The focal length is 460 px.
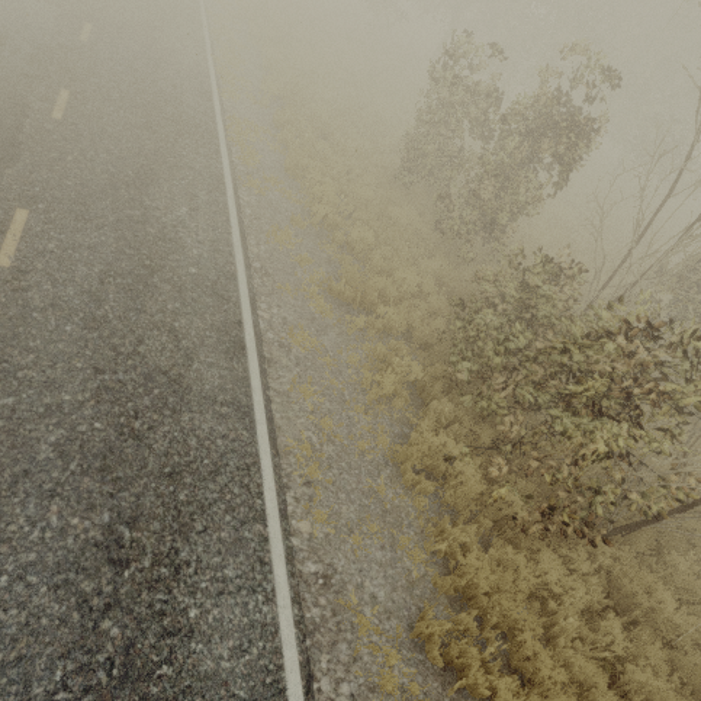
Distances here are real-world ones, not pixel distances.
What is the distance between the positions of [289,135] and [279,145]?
0.55 meters

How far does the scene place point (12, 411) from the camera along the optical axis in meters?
4.93

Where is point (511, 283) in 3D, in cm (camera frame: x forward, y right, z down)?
(951, 307, -125)

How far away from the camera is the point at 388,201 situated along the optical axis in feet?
45.8

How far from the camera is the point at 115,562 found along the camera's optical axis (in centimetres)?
434

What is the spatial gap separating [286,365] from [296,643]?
426 cm

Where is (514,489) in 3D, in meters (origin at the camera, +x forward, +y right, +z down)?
(7.52, 2.58, 2.25)

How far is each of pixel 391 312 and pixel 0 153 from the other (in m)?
7.66

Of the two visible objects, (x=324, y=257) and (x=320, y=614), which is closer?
(x=320, y=614)

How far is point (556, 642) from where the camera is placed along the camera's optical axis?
20.4ft

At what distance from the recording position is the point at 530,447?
8.03 meters

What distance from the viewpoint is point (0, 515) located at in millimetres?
4157

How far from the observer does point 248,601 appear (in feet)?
15.5

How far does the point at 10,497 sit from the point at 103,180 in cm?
660

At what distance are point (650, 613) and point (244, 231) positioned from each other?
985cm

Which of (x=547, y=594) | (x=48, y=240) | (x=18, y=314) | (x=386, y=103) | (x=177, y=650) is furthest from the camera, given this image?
(x=386, y=103)

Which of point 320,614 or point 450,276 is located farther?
point 450,276

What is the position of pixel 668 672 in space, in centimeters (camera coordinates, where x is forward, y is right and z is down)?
(654, 440, 450)

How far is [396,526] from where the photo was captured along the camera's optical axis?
21.2 feet

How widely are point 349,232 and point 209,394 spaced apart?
22.8ft

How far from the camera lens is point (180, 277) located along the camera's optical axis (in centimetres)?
784

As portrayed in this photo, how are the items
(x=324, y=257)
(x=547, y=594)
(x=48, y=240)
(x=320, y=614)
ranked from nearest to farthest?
1. (x=320, y=614)
2. (x=547, y=594)
3. (x=48, y=240)
4. (x=324, y=257)
